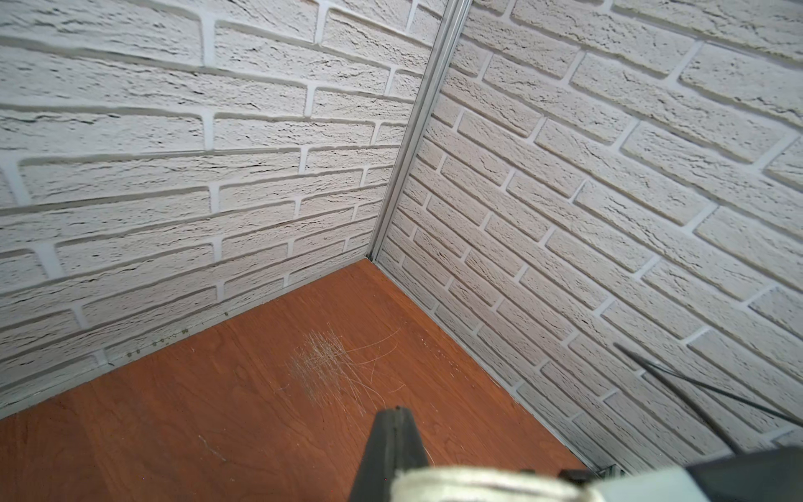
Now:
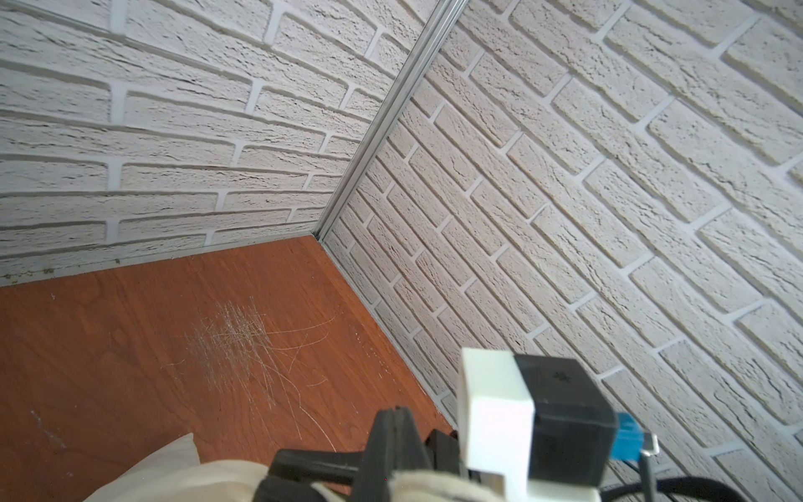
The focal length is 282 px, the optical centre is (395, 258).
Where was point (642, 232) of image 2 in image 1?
[698, 184]
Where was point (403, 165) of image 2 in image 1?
[436, 176]
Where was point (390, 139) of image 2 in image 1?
[420, 155]
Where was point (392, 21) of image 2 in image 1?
[402, 57]
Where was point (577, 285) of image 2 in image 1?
[637, 253]
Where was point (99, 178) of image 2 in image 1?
[208, 254]
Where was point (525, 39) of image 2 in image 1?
[529, 31]
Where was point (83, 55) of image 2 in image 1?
[191, 172]
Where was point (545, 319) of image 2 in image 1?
[609, 293]
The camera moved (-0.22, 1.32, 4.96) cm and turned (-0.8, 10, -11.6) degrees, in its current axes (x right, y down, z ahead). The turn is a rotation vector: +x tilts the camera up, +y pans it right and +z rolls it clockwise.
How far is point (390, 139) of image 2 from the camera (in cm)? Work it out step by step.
Match in image 1: (420, 155)
Lens distortion: small
Without the rotation = (420, 155) rotated by (0.8, -10, 11.6) degrees = (392, 153)
Parallax in y = 153 - 139 = 14 px
Pixels from centre = 153 - 258 = -105 px
Depth = (focal length × move down - pixels from centre × move ahead) / parallax = (282 × 1.32 - (-105) × 4.96) / 14 = (372.24 - (-520.8)) / 14 = 893.04 / 14 = 63.8 cm
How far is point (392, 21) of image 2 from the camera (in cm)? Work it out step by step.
Match in image 1: (402, 57)
Lens distortion: small, but non-square pixels can throw off triangulation
Estimated depth ≈ 47.3 cm
